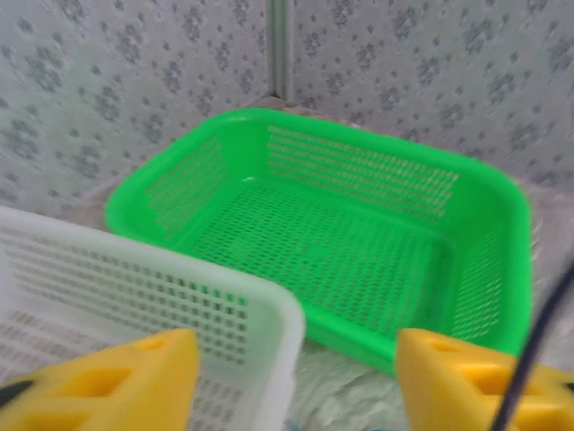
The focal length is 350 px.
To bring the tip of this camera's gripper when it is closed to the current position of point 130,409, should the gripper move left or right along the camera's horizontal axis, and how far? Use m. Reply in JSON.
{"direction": "left", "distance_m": 0.029}

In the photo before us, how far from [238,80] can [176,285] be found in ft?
1.702

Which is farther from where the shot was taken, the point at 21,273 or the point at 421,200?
the point at 421,200

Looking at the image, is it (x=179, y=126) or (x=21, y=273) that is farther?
(x=179, y=126)

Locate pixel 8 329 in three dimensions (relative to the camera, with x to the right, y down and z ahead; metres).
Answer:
(-0.273, 0.109, 0.336)

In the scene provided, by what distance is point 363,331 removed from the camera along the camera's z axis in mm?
239

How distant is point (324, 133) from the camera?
0.444 metres

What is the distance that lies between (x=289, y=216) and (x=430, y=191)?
0.176 metres

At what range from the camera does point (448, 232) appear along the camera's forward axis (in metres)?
0.424

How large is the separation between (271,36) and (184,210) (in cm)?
45.0

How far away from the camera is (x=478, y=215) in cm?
38.5

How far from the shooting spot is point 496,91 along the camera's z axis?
0.548 m

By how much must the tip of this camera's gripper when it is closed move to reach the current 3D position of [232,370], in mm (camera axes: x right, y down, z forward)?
(-52, 99, 211)

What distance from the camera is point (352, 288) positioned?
14.79 inches

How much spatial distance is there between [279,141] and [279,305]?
0.285 meters

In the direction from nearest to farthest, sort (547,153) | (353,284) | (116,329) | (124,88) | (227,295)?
(227,295)
(116,329)
(353,284)
(124,88)
(547,153)

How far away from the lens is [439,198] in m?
0.418

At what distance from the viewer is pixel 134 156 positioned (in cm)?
55.6

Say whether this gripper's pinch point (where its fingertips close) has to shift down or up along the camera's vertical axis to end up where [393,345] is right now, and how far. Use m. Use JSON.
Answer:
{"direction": "down", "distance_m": 0.051}

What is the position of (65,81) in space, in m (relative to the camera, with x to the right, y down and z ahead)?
(-0.279, -0.166, 0.429)

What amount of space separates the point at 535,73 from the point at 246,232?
47.4 cm

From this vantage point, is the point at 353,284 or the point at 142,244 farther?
the point at 353,284

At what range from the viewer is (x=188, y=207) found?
0.433 meters

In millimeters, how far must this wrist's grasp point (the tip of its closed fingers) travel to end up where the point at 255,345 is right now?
202

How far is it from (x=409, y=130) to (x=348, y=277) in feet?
1.308

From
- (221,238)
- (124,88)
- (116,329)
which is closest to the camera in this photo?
(116,329)

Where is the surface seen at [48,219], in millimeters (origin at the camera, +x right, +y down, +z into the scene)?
(-211, 3, 303)
